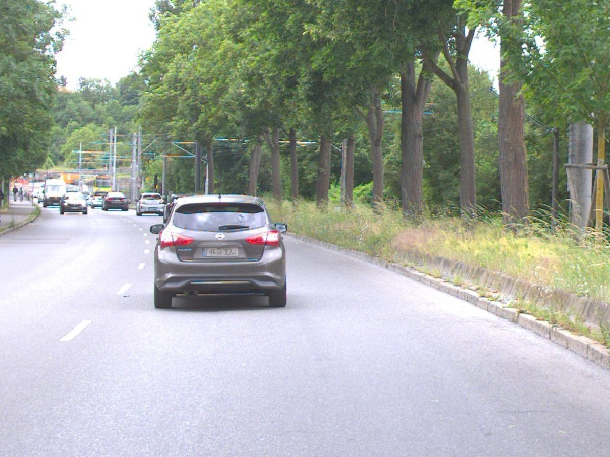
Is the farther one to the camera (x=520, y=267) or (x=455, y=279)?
(x=455, y=279)

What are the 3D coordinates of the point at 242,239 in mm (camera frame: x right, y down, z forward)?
(-798, 136, 22371)

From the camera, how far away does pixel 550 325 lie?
1909 cm

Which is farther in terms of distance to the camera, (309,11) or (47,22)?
(47,22)

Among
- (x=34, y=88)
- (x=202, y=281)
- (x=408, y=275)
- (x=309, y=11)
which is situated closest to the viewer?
(x=202, y=281)

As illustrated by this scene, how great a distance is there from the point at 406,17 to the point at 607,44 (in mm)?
9128

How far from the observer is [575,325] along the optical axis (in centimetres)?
1803

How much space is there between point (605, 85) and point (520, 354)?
1284 centimetres

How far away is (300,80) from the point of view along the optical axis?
168ft

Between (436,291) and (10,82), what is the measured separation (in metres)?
36.8

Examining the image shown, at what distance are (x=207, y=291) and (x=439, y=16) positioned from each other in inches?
686

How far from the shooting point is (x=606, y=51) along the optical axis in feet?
94.9

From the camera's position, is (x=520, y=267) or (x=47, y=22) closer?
(x=520, y=267)

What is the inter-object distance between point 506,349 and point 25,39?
180 feet

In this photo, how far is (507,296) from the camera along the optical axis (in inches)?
932

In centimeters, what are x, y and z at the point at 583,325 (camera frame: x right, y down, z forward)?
(278, 96, 1750)

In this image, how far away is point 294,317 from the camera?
21538 mm

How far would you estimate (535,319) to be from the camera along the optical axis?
20.1m

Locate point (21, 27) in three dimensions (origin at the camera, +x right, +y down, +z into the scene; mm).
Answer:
(-10708, -7548, 66393)

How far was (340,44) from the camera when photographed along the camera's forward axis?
42.2 metres

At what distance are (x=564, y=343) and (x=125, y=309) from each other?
721 centimetres

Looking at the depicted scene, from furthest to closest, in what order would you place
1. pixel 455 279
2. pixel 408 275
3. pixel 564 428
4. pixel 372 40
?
pixel 372 40 > pixel 408 275 > pixel 455 279 > pixel 564 428

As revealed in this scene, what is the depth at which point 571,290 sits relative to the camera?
20.4 meters
